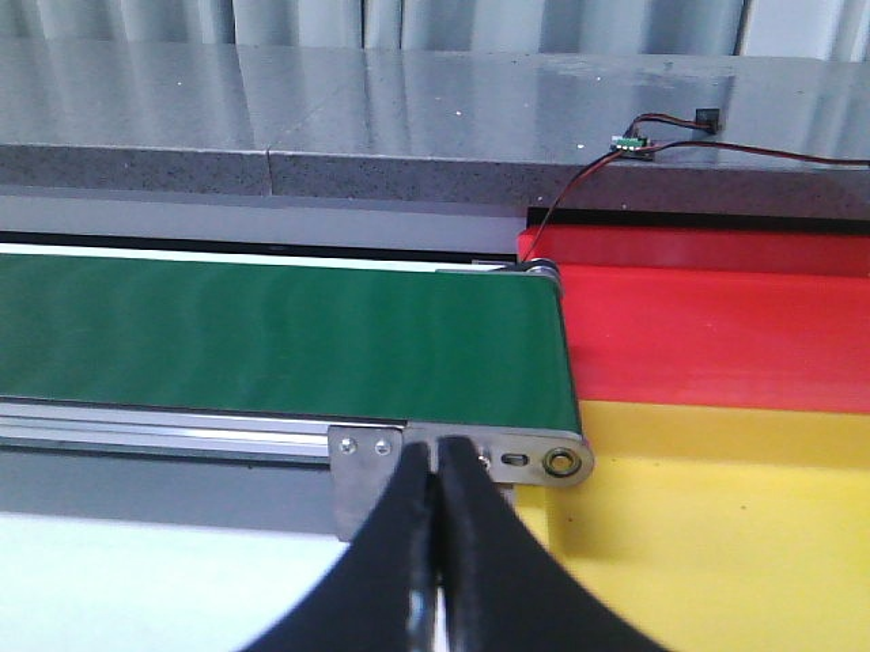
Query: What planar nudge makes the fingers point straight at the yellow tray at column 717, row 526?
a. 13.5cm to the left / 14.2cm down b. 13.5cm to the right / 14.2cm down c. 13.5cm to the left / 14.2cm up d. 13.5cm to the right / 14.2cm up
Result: b. 13.5cm to the right / 14.2cm down
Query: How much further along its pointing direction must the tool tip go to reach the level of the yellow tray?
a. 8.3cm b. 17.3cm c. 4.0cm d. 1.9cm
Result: b. 17.3cm
